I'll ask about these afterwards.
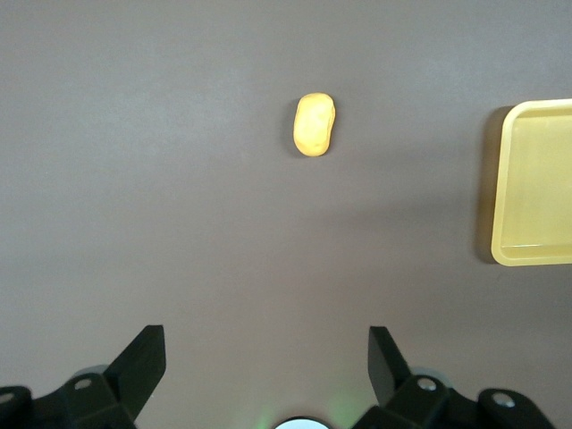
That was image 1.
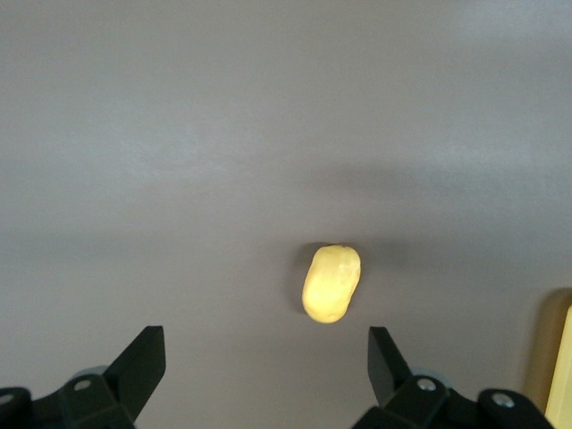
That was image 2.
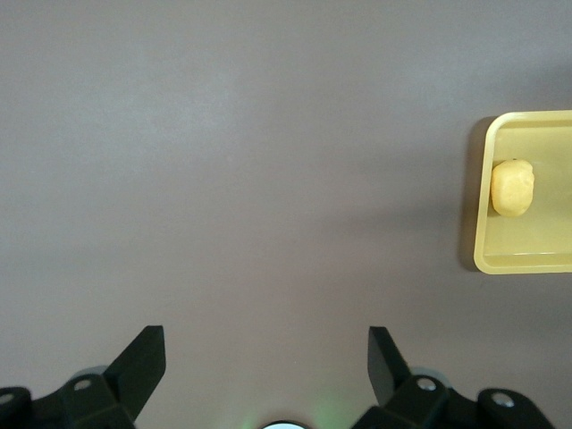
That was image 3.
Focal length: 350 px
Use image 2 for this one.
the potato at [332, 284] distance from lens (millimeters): 372
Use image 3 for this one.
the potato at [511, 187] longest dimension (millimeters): 87
